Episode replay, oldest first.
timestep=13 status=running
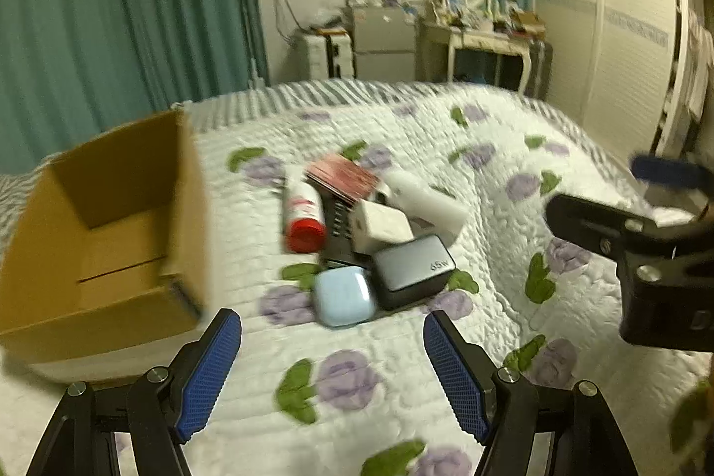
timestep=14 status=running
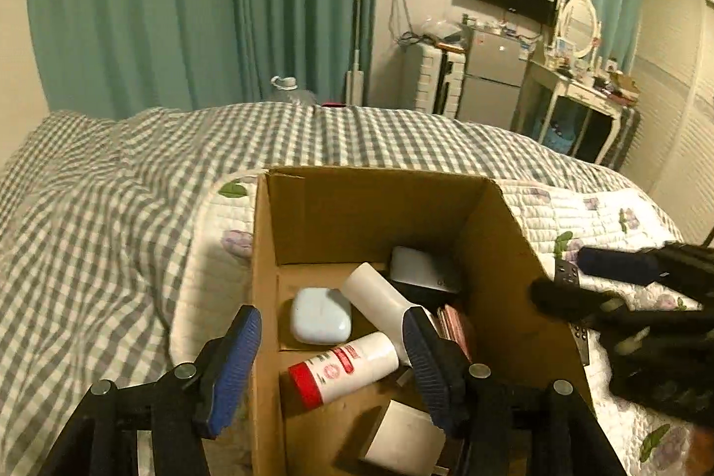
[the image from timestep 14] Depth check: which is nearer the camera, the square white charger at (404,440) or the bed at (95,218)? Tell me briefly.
Closer: the square white charger

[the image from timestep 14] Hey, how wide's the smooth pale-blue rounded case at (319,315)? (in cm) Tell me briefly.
Somewhere near 4.8cm.

